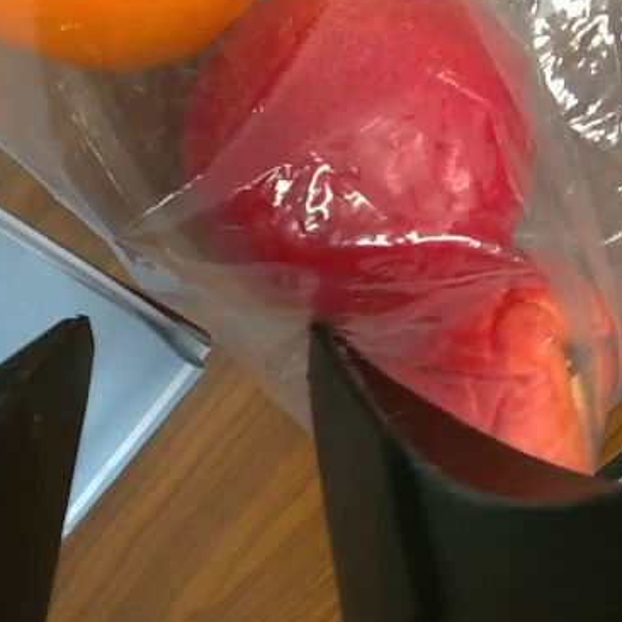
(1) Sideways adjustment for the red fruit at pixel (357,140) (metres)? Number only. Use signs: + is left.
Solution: -0.031
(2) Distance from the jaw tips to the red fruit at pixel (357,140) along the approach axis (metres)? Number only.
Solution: 0.015
